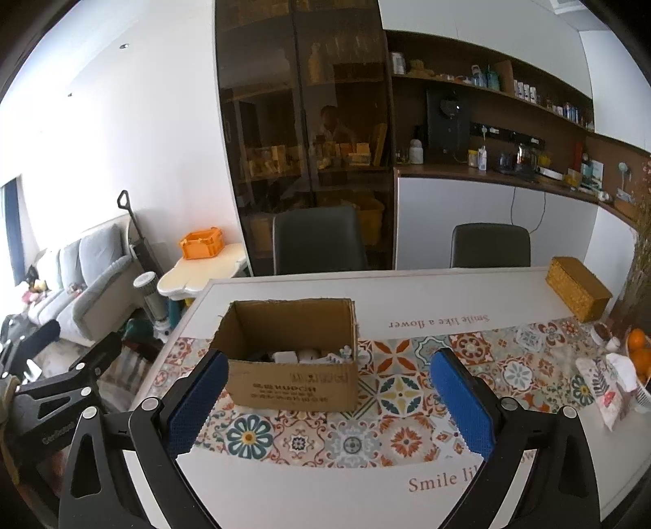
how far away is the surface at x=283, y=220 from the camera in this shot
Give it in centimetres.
About 106.4 cm.
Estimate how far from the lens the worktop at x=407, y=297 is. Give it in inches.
I'd say 26.8 in.
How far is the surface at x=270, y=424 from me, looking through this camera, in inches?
Its depth is about 15.6 in.
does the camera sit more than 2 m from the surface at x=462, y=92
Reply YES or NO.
NO.
